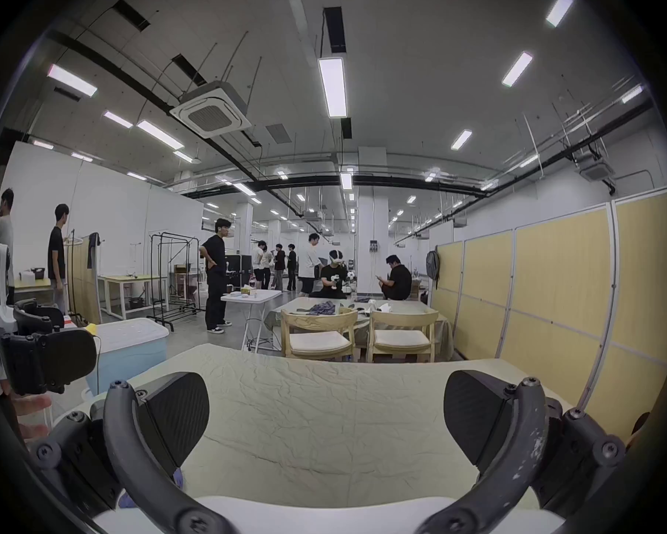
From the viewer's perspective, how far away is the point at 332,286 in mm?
3337

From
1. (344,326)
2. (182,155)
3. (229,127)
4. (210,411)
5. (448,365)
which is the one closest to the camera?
(210,411)

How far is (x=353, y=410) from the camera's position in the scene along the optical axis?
690 mm

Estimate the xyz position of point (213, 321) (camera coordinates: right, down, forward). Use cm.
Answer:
(-182.6, 82.8, 279.7)

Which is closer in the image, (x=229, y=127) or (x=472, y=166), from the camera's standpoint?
(x=229, y=127)

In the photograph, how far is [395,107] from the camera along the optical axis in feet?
14.705

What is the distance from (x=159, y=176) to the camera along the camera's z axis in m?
7.384

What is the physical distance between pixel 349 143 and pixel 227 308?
6586mm

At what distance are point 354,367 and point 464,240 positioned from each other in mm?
2161

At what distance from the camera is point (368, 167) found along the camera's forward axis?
677.0 centimetres

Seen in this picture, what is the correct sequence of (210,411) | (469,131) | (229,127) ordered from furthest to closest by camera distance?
(469,131) → (229,127) → (210,411)

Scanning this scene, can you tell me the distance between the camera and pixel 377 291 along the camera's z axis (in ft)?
22.654

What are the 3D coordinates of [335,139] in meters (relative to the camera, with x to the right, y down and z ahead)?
(0.096, -4.337, 6.302)

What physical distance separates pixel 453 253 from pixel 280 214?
777.3 centimetres

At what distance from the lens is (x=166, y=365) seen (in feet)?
2.620

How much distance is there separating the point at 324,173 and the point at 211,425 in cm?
735.7

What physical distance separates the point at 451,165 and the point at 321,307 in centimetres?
820.6

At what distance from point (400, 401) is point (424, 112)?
650.1 cm

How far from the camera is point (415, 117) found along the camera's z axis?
4734mm

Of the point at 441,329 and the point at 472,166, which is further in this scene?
the point at 472,166

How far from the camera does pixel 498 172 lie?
6.553 m

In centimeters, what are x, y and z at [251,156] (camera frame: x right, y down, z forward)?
(-323.3, -444.3, 724.3)

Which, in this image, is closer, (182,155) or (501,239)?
(501,239)
